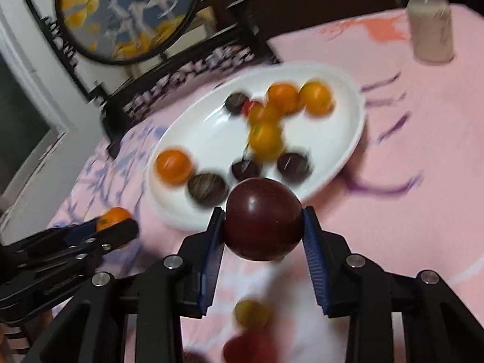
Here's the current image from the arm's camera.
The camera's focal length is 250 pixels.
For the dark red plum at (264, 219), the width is 3.5 cm.
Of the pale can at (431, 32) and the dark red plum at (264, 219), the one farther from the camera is the pale can.
